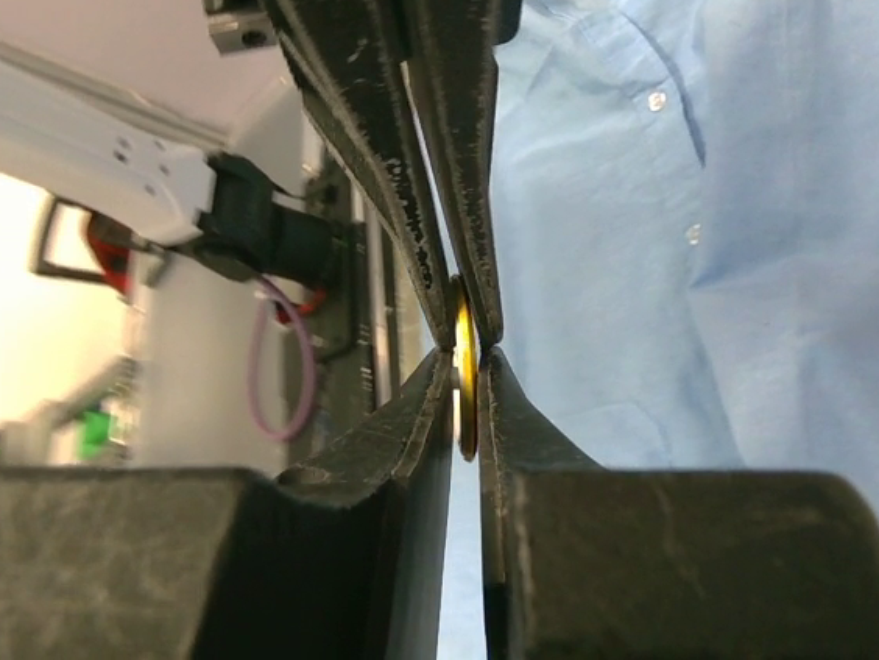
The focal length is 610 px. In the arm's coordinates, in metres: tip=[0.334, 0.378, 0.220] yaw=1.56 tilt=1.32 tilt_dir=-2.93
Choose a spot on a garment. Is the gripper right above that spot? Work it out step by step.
Garment: pixel (733, 169)
Going straight down, the gripper lands at: (744, 433)
Error right in the picture: about 0.025 m
Error up in the picture: about 0.115 m
Picture right, in the arm's axes = (cos(yaw), sin(yaw)) = (cos(1.56), sin(1.56)) = (0.011, 1.000)
Picture up, in the arm's axes = (-sin(yaw), cos(yaw)) = (-1.000, 0.011)
Move = error right * picture right + error up * picture up = 0.025 * (0.011, 1.000) + 0.115 * (-1.000, 0.011) = (-0.115, 0.026) m
New position = tip + move = (0.334, 0.378) + (-0.115, 0.026) = (0.219, 0.404) m
Distance to move = sqrt((-0.115)^2 + 0.026^2) = 0.118 m
Lined up (within 0.02 m)? 0.118 >= 0.02, so no
